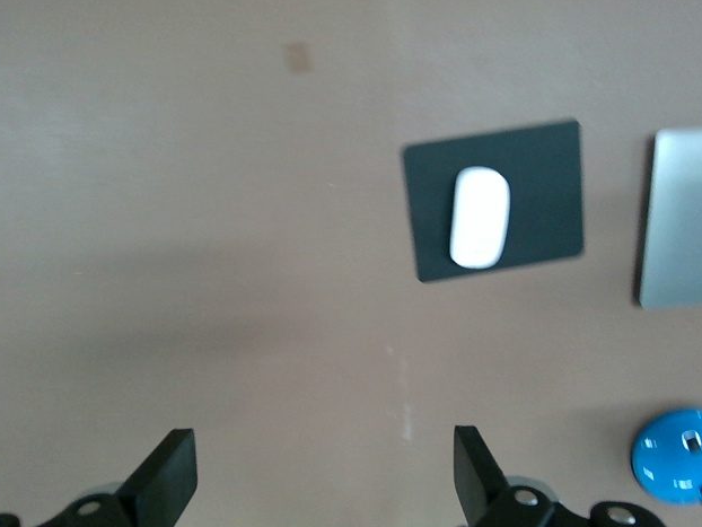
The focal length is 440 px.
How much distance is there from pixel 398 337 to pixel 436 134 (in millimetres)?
245

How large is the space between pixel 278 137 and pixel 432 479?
487 mm

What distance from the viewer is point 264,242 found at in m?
0.507

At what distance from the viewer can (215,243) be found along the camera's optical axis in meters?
0.505

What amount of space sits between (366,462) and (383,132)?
0.421m

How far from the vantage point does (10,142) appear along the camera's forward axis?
470mm

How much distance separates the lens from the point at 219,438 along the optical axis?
559 mm

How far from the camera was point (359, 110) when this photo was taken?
1.578 ft

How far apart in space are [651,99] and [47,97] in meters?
0.663

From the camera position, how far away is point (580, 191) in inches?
20.21

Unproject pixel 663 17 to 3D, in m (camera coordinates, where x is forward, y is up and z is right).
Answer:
(0.476, 0.269, 0.341)

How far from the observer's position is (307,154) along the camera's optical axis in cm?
48.8

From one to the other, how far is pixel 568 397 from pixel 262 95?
1.762 feet

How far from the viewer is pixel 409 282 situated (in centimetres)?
52.7

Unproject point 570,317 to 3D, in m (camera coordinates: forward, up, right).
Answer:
(0.549, -0.069, 0.278)

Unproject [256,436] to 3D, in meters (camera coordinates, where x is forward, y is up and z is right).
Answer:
(0.562, -0.224, -0.122)

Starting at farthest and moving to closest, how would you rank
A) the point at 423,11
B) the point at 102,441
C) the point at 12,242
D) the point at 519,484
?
the point at 519,484 > the point at 102,441 > the point at 12,242 > the point at 423,11

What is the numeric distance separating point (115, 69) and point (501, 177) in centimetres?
43.0

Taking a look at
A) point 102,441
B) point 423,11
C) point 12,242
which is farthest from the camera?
point 102,441

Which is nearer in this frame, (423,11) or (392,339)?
(423,11)

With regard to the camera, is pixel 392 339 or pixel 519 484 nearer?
pixel 392 339

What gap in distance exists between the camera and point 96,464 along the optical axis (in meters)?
0.558
